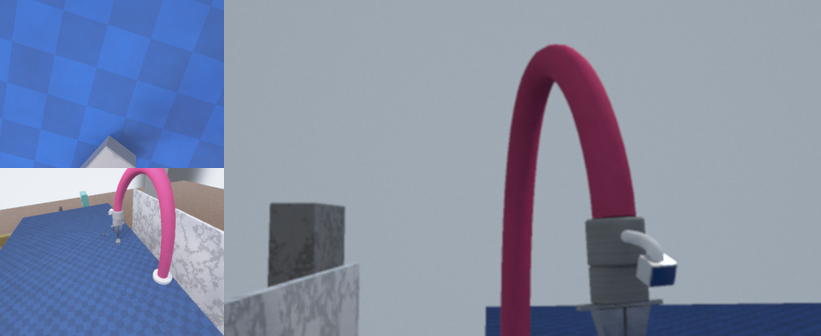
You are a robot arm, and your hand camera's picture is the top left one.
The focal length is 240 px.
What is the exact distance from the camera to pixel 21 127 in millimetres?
192

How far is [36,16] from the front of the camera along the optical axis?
16.9cm

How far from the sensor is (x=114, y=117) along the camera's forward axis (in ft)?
0.592

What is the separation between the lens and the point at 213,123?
17.2 centimetres

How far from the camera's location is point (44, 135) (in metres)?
0.191

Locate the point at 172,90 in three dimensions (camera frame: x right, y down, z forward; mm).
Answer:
(44, 4, 170)

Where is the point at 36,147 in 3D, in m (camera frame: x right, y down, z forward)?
(-0.061, 0.052, 0.195)

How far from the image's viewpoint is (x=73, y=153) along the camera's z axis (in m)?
0.192

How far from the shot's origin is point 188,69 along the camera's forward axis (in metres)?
0.165

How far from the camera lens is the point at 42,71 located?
0.585 feet

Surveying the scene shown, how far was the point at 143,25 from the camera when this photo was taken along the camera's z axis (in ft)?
0.531
